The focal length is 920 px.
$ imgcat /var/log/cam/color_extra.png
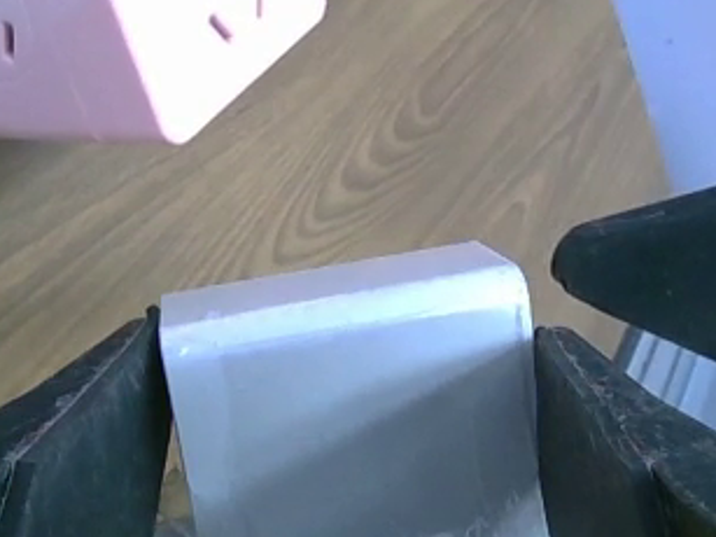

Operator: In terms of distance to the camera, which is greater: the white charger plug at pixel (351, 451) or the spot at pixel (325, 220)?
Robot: The spot at pixel (325, 220) is the more distant one.
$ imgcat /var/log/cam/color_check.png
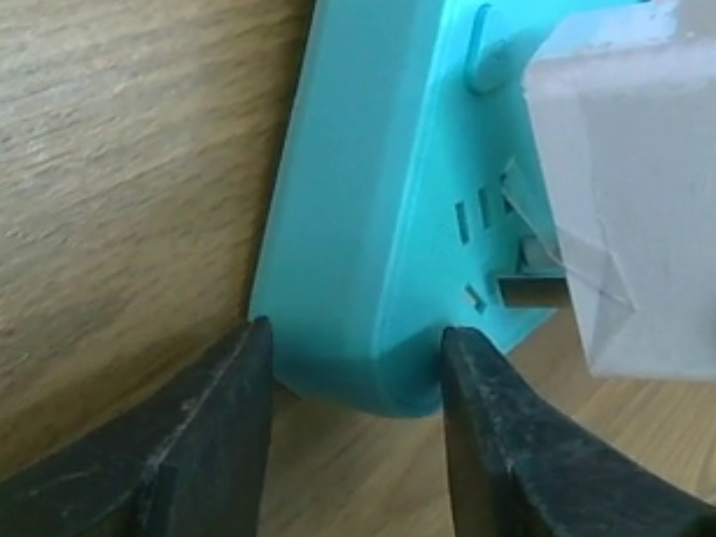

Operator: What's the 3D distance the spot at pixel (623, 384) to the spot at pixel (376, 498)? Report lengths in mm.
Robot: It comes to 90 millimeters.
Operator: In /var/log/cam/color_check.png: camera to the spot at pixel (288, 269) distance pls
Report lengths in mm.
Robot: Maybe 152 millimeters.
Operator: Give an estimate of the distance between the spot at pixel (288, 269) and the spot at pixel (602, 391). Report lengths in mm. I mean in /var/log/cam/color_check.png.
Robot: Looks like 115 millimeters.
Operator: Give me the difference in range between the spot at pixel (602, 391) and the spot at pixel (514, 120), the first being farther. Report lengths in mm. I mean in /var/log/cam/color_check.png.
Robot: About 75 millimeters.
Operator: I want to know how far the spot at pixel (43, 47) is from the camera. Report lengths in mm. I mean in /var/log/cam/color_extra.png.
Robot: It's 153 millimeters away.
